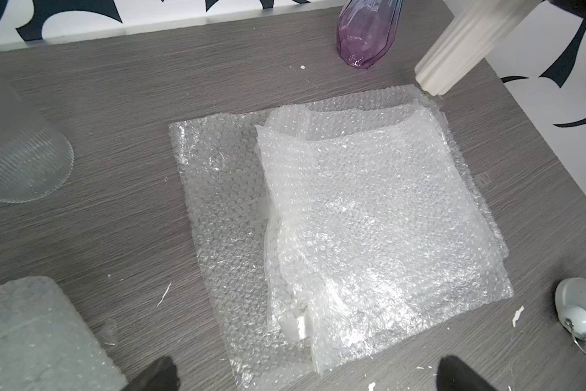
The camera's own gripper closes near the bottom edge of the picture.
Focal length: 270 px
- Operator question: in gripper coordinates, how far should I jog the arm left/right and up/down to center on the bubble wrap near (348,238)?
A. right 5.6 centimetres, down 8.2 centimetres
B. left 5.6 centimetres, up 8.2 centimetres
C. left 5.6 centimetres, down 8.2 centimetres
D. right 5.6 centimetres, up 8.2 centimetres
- A
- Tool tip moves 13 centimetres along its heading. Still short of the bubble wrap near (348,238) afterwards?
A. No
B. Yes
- B
